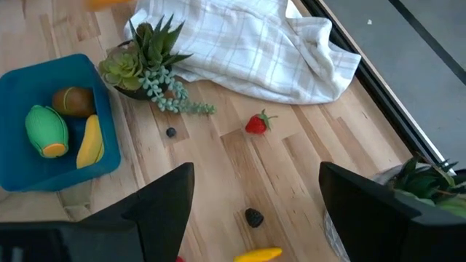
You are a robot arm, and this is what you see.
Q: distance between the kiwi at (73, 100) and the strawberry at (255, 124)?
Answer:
0.278 metres
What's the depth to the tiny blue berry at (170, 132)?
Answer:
0.377 metres
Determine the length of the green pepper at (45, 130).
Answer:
0.087 metres
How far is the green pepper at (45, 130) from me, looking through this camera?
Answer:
0.336 metres
